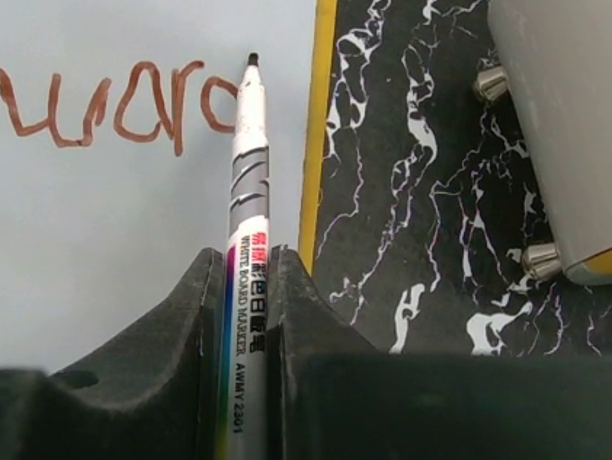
Which one's further back, the surface at (223, 440) or the surface at (588, 293)?
It would be the surface at (588, 293).

Is the surface at (76, 243) further back in the scene than the surface at (342, 70)? Yes or no?
no

Give me the depth of the surface at (558, 176).
Roughly 33.7 centimetres from the viewpoint.

what depth is the surface at (240, 19) at
About 18.1 centimetres.

How far from the camera would you say the surface at (275, 106) is?
20.0 centimetres, roughly.

How far is the surface at (558, 176) from the surface at (76, 243)?
It's about 24.8 centimetres.

The surface at (342, 70) to the surface at (223, 440), how far?
I'd say 35.2 centimetres.

